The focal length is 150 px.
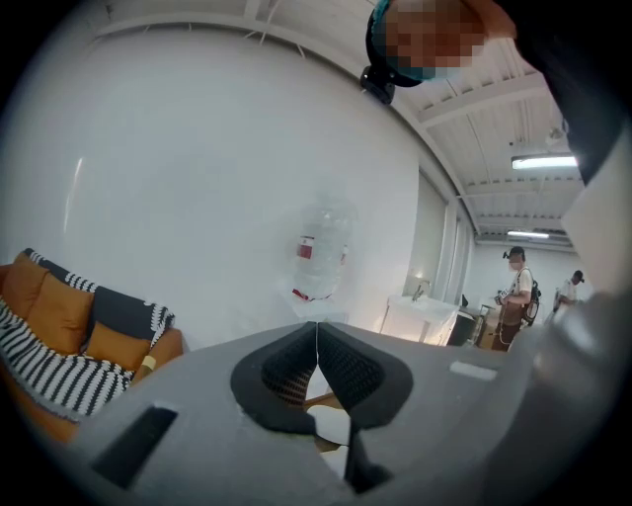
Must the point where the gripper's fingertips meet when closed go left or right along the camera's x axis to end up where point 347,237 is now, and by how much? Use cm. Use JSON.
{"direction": "right", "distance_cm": 14.2}

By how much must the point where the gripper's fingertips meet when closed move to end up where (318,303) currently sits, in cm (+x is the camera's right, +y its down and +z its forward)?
(0.1, 20.9, 60.3)

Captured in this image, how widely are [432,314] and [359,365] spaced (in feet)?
5.025

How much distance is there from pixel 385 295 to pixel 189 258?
151.9 cm

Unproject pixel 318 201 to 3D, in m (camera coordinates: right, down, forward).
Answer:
(0.012, -0.312, 0.903)

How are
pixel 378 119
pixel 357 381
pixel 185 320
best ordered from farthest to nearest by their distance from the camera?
pixel 378 119 → pixel 185 320 → pixel 357 381

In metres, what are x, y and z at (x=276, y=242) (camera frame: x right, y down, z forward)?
(-0.225, -0.046, 0.807)

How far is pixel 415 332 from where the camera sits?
1.064 metres

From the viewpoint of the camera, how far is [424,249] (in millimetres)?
2006

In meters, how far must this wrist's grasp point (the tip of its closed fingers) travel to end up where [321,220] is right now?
0.614

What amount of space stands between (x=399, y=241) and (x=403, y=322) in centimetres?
76.8

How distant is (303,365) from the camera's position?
87 millimetres

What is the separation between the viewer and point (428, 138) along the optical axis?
136.5 cm

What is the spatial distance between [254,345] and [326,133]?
1.200 meters

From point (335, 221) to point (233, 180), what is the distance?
0.570 m

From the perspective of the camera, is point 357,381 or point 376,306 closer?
point 357,381

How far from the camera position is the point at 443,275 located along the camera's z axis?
93.56 inches

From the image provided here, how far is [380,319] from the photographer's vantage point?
4.330ft

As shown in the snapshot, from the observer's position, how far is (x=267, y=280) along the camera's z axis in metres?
0.800

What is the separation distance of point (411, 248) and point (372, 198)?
2.623 feet

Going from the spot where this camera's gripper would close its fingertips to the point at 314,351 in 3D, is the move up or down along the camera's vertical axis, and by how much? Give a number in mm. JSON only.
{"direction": "down", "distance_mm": 21}

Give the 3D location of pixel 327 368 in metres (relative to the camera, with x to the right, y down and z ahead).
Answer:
(0.008, 0.084, 0.090)

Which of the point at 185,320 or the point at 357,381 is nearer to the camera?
the point at 357,381

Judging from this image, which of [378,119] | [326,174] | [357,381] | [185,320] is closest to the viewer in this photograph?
[357,381]

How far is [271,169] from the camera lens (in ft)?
2.475

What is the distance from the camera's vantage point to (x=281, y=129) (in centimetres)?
75.0

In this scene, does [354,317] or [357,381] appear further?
[354,317]
